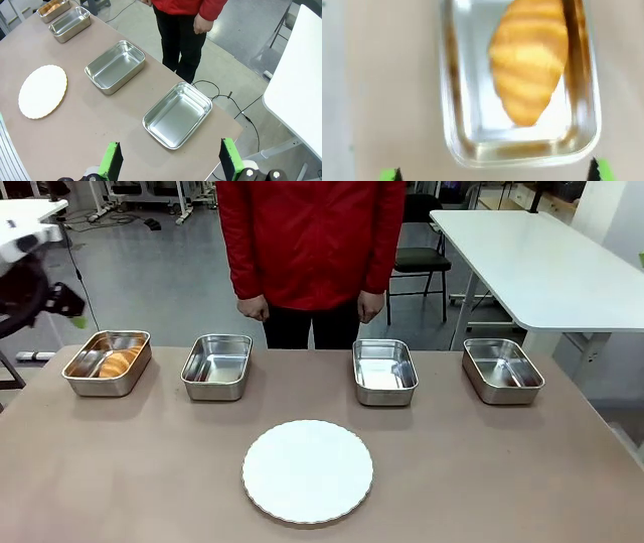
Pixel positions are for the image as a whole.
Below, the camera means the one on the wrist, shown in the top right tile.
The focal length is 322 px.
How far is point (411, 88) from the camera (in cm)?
31.4
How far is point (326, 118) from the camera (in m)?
1.197
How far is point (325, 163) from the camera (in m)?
1.186
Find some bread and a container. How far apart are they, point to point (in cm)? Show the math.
Bread: pixel (529, 49), depth ≈ 26.3 cm
Container: pixel (447, 37), depth ≈ 27.4 cm
Difference in the image plane ≈ 7.0 cm
Depth difference = 27.4 - 26.3 = 1.1 cm
Straight-line distance = √(difference in the image plane² + depth difference²) = √(7.0² + 1.1²) = 7.1 cm
